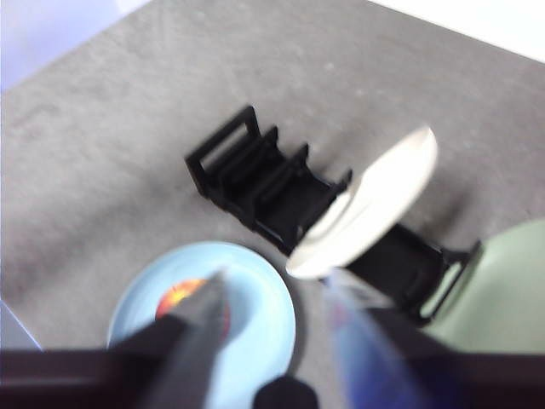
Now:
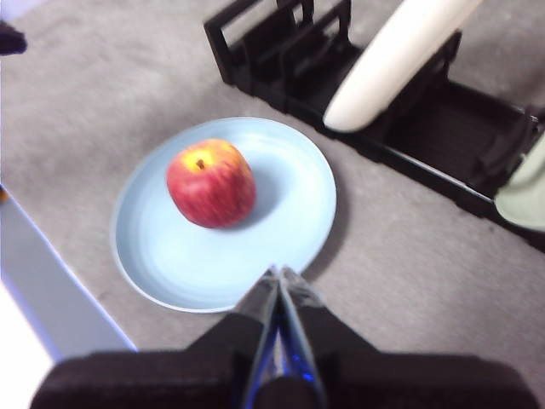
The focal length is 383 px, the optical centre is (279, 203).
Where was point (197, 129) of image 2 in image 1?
[178, 251]
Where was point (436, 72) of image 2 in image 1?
hidden
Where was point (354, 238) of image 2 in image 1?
[309, 357]
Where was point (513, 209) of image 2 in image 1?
hidden
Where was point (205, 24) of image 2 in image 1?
[186, 159]
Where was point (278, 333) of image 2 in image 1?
on the gripper
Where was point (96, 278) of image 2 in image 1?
hidden
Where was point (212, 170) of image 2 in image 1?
hidden
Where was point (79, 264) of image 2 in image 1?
hidden
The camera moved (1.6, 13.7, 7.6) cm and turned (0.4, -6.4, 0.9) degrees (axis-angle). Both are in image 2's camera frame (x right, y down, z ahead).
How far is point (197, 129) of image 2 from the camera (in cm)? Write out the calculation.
In image 1: (178, 251)
Lens distortion: small
With the camera's turn undone = (178, 251) rotated by (-0.4, 6.4, -0.9) degrees = (223, 254)
Disparity in y = 254 - 129 = 125 px
Pixels from centre = 254 - 203 = 51 px
Depth = (focal length × move down - pixels from centre × move ahead) / disparity = (383 × 13.7 - 51 × 7.6) / 125 = (5247.1 - 387.6) / 125 = 4859.5 / 125 = 38.9 cm
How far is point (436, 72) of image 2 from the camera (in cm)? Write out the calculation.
In image 1: hidden, so can't triangulate
Estimated depth ≈ 36.8 cm
